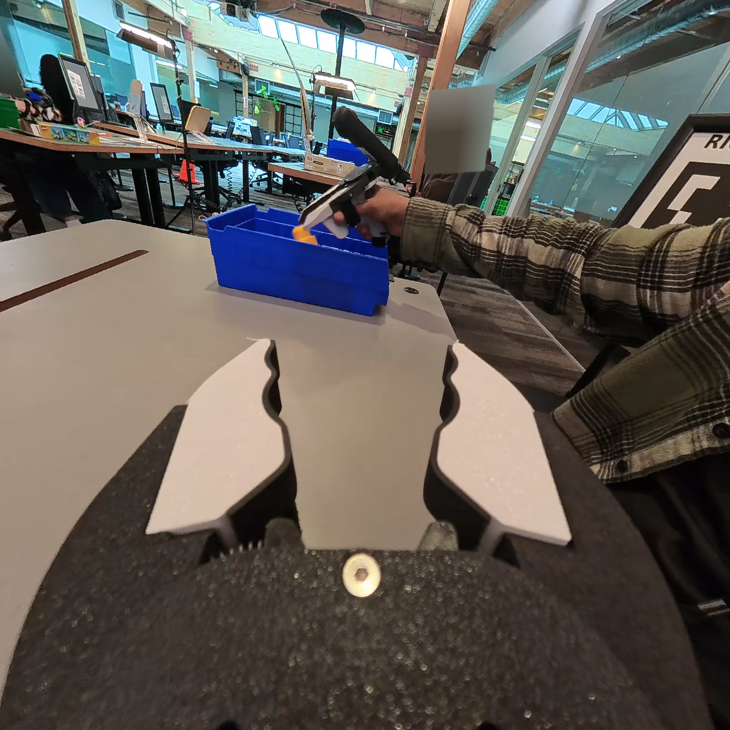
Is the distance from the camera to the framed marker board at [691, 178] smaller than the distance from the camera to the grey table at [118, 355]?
no

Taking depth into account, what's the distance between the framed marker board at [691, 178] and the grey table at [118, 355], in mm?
It comes to 906 mm.

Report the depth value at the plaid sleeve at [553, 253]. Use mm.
Estimated at 423 mm.

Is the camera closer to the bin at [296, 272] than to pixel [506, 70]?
yes

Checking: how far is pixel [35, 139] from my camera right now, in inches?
Pixel [35, 139] sits about 61.3 in away.

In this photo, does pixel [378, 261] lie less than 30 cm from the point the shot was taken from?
no

